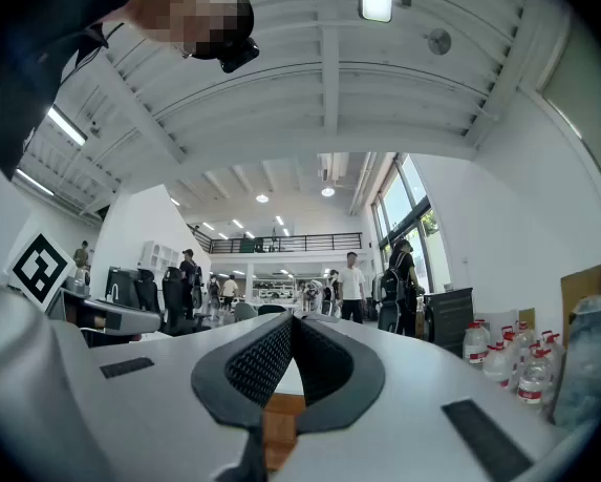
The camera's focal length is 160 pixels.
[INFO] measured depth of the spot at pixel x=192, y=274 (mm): 2537
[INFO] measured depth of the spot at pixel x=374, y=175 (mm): 4941
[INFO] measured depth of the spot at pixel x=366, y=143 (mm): 1395
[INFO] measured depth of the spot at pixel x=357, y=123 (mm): 1406
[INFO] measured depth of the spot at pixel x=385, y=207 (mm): 5351
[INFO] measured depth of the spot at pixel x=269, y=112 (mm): 1292
